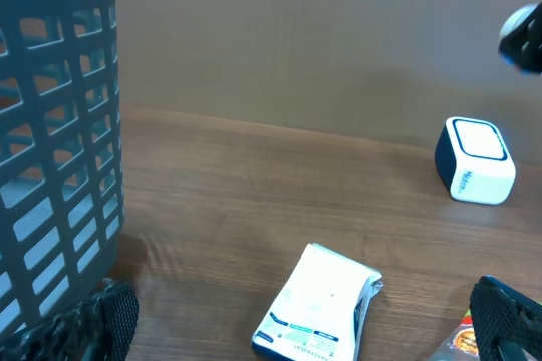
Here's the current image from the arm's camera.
Prompt: tool tip to the white packet near (310, 329), distance please
(A) 17 cm (B) 11 cm (C) 7 cm (D) 28 cm
Response: (A)

Prompt: What depth would a depth sensor at the camera report for the grey basket near (54, 190)?
(A) 12 cm (B) 19 cm (C) 5 cm (D) 8 cm
Response: (B)

Prompt: In this wrist-cam shot, is the grey basket near (54, 190) right of the fingers?
(A) No (B) Yes
Response: (A)

